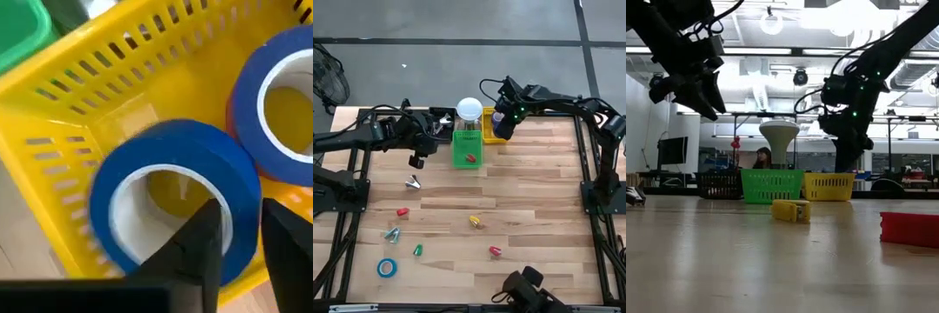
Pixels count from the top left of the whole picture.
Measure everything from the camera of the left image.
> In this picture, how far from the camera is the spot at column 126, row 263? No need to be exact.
about 4 in
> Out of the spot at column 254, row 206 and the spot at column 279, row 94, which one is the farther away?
the spot at column 279, row 94
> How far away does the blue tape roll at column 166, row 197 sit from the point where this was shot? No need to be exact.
about 6 in
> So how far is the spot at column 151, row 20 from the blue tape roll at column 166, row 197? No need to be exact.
about 3 in
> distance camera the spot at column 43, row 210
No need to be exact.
about 5 in
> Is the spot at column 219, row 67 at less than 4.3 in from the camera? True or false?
false
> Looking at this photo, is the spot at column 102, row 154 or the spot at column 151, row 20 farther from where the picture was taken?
the spot at column 102, row 154
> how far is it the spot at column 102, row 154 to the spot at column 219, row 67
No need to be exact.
about 3 in
